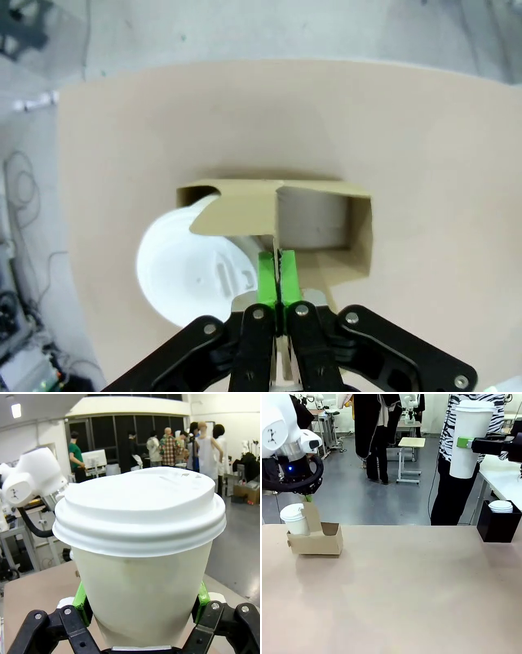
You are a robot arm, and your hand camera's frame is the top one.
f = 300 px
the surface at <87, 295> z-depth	0.407 meters
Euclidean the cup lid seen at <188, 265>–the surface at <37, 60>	1.776 meters
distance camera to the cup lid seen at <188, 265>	0.241 meters
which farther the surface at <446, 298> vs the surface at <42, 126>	the surface at <42, 126>
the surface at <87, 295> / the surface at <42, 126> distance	1.352 meters
